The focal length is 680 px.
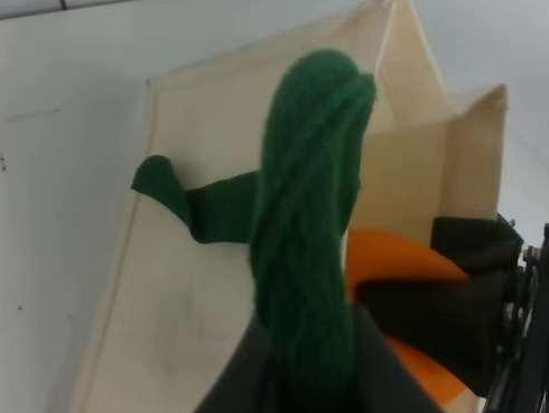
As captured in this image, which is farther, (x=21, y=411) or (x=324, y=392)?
(x=21, y=411)

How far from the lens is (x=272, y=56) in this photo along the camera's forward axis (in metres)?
0.503

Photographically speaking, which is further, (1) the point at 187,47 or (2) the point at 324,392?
(1) the point at 187,47

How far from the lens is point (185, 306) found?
0.466 m

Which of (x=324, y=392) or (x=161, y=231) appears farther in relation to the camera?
(x=161, y=231)

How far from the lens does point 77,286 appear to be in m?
0.480

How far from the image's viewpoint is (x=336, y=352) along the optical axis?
0.306ft

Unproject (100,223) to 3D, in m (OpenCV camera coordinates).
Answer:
(-0.124, 0.012, 0.490)

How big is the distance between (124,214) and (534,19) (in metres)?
0.367

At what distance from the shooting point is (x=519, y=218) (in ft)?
1.716

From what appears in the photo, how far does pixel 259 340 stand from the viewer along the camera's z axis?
0.342ft

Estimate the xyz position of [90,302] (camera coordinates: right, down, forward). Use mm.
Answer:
(-127, 66, 478)

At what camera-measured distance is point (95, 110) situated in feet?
1.657

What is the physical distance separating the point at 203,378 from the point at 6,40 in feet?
0.933

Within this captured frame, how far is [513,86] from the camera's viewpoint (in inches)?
21.43

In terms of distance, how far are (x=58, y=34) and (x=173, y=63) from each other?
0.086 meters

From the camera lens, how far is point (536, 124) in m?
0.540

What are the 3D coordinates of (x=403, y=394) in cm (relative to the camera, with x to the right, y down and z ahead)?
(1.7, 2.5, 9.0)

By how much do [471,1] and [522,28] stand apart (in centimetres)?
4.8

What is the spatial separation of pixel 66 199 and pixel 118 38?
128 mm

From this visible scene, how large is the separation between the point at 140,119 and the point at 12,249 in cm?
12.8
